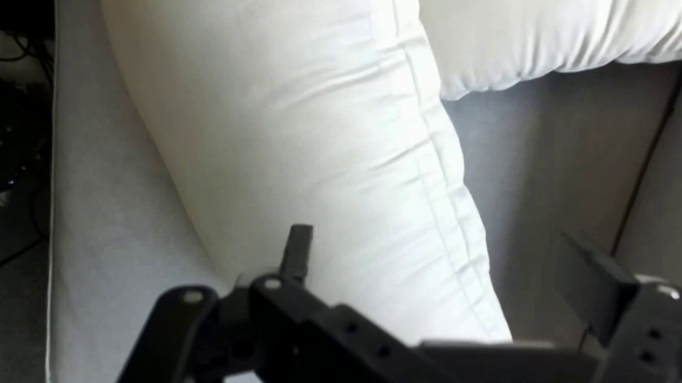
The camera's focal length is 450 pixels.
(1) In terms of distance to the camera, which is greater: the spot at pixel column 529, row 374 or the spot at pixel column 618, row 83? Tell me briefly.
Solution: The spot at pixel column 618, row 83, I'd say.
(2) In terms of distance to the camera, which is greater: the spot at pixel column 344, row 230 or the spot at pixel column 668, row 250? Tell me briefly.
Solution: The spot at pixel column 668, row 250, I'd say.
(3) In terms of distance to the camera, which is greater: the spot at pixel column 197, row 60 or the spot at pixel column 124, row 130? Tell me briefly.
Solution: The spot at pixel column 124, row 130, I'd say.
